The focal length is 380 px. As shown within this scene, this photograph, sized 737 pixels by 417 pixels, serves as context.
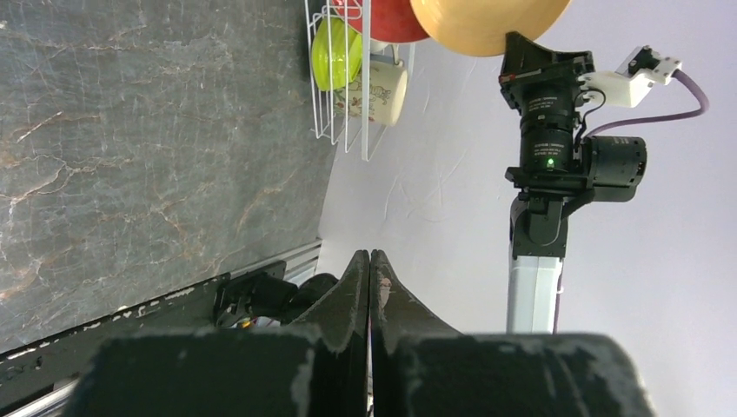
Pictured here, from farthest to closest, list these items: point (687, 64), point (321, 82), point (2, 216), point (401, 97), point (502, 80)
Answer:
point (687, 64) → point (401, 97) → point (321, 82) → point (502, 80) → point (2, 216)

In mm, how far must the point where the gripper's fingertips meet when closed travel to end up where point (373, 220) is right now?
720

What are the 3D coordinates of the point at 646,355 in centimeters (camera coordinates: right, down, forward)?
(56.3, 30.3, 77.0)

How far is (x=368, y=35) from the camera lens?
1.548ft

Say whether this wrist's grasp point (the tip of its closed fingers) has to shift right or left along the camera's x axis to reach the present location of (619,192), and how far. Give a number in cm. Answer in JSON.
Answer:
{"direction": "right", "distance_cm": 26.8}

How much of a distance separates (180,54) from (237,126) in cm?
12.0

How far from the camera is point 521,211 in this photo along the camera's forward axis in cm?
42.6

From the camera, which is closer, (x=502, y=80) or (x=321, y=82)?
(x=502, y=80)

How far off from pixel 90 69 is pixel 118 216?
121mm

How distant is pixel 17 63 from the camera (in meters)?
0.222

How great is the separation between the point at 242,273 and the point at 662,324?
0.824m

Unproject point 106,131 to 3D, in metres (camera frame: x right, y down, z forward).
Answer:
(-0.207, -0.060, 0.287)

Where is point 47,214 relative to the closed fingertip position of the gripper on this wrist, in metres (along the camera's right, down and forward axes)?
(-0.228, -0.015, 0.111)

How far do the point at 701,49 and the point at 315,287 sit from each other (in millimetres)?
851

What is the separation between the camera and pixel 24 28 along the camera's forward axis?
0.725ft

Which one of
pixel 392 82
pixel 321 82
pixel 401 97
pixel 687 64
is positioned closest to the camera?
pixel 321 82

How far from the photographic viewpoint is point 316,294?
543 millimetres

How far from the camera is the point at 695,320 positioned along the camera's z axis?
747mm

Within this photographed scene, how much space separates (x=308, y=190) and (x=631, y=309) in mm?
707

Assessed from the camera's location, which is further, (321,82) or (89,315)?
(321,82)

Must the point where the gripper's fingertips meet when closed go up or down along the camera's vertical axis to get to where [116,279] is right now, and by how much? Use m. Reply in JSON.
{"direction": "down", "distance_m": 0.044}

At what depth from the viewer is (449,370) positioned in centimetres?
3.0

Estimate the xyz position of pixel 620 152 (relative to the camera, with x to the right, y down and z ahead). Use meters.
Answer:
(0.257, -0.060, 0.390)

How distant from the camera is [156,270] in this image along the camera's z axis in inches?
14.93

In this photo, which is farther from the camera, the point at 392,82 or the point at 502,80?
the point at 392,82

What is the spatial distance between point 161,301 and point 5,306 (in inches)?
6.06

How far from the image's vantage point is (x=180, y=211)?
39.1 centimetres
